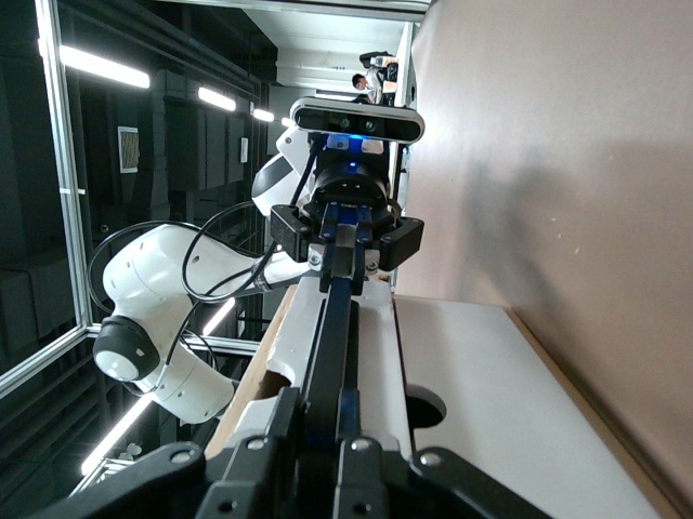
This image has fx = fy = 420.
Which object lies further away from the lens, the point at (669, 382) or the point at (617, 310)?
point at (617, 310)
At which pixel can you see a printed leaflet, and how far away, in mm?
not in frame
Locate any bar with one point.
(330, 323)
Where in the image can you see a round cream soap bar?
no round cream soap bar in this image
